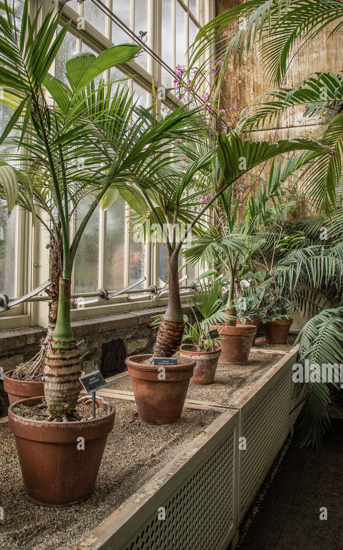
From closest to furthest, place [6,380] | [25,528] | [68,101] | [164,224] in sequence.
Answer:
1. [25,528]
2. [68,101]
3. [6,380]
4. [164,224]

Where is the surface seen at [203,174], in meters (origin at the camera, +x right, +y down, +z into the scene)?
(0.16, -0.52, 2.34)

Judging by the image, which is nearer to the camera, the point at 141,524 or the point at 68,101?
the point at 141,524

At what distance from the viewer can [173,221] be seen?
1.89 m

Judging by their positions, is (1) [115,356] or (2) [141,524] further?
(1) [115,356]

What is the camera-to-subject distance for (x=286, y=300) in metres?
4.16

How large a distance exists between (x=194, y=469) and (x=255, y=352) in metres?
2.17

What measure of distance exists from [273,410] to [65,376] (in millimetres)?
1687

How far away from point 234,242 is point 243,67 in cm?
373

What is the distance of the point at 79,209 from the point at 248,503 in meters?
1.83

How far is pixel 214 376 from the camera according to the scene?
2537 mm

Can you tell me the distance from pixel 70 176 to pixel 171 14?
11.4ft

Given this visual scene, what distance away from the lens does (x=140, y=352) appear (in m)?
3.18

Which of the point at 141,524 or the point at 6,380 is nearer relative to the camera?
the point at 141,524

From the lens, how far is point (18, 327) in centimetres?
219

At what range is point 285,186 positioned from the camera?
508 centimetres

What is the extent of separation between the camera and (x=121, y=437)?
1658 mm

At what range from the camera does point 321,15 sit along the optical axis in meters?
1.96

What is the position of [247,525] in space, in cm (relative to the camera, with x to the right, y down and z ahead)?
(34, 114, 211)

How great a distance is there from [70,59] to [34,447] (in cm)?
103

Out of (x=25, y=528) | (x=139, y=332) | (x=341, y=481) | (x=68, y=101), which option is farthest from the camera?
(x=139, y=332)

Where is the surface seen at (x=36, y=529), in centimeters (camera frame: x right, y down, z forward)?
(-31, 58, 104)

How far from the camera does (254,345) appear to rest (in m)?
3.91
